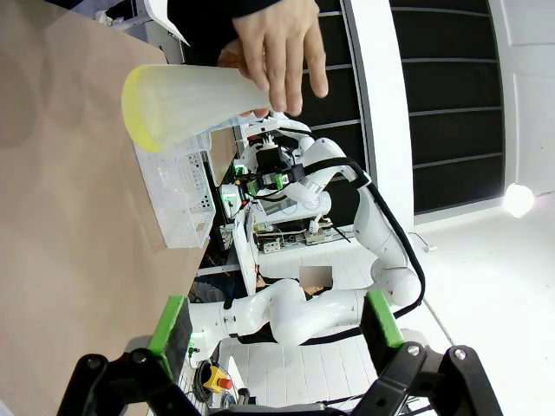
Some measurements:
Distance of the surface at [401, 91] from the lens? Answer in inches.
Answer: I'd say 158.5 inches.
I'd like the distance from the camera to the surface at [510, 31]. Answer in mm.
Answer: The camera is 3479 millimetres from the surface at [510, 31].
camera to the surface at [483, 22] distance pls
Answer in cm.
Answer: Its depth is about 374.0 centimetres.
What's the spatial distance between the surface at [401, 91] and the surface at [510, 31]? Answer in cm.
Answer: About 251.3 centimetres.
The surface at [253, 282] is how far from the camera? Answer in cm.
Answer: Maybe 226.2 centimetres.
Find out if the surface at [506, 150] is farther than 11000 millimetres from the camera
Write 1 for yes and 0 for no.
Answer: 0
